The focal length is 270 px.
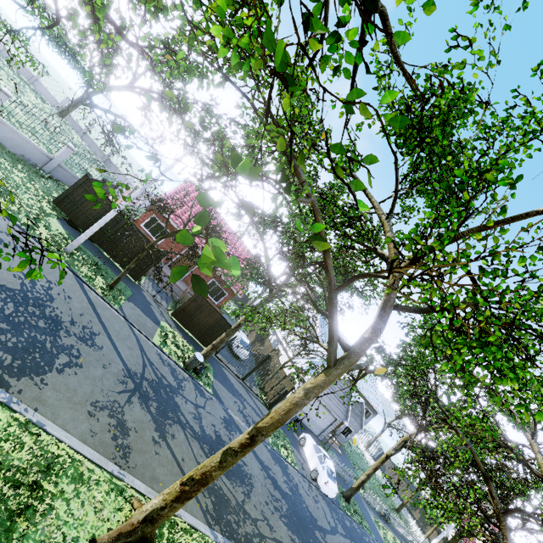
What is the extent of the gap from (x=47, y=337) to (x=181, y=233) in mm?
10067

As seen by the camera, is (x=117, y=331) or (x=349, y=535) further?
(x=349, y=535)

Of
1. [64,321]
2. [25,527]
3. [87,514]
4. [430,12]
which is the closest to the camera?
[430,12]

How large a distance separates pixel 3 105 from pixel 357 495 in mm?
42498

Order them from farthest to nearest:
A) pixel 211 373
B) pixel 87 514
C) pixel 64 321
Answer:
1. pixel 211 373
2. pixel 64 321
3. pixel 87 514

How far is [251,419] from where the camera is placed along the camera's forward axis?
1725 cm

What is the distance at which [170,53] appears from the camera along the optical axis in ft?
19.0

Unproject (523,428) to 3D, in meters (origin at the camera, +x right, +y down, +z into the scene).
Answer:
(6.86, 4.28, 7.38)

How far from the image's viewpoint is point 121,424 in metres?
8.63

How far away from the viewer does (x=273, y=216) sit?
1816cm

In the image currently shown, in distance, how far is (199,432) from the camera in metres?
11.8

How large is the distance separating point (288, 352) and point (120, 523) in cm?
2188

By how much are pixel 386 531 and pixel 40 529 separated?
3022 cm

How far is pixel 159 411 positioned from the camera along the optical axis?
10.6 metres

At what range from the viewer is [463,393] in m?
7.39

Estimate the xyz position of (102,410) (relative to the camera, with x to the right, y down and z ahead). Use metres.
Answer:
(-5.24, 4.30, 8.41)

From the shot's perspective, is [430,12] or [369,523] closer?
[430,12]

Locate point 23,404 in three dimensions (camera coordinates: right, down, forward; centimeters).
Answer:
(-608, 325, 665)

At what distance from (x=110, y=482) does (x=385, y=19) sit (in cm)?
1195

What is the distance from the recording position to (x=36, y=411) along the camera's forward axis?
679 centimetres

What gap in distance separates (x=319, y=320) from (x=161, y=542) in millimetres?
28888

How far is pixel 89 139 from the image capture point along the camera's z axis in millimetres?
34594
